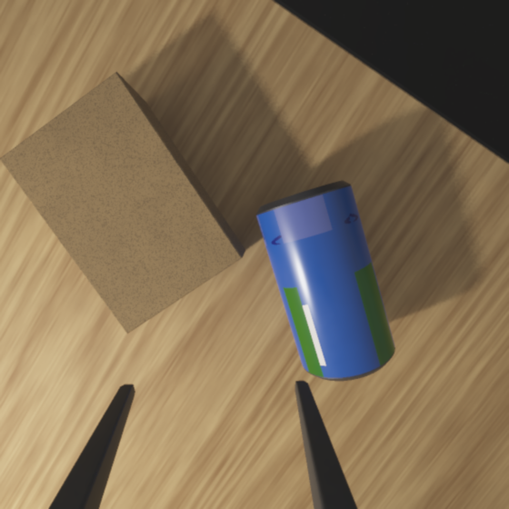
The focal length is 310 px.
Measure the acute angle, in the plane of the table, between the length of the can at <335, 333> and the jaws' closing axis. roughly 73 degrees
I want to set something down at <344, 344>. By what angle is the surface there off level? roughly 7 degrees
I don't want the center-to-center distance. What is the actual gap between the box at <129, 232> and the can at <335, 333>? roughly 1.6 cm
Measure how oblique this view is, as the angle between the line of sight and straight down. roughly 7 degrees
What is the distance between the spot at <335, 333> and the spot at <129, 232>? roughly 14.4 cm
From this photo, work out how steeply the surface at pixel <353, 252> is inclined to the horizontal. roughly 30 degrees
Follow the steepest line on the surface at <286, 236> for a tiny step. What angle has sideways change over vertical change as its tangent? roughly 55 degrees
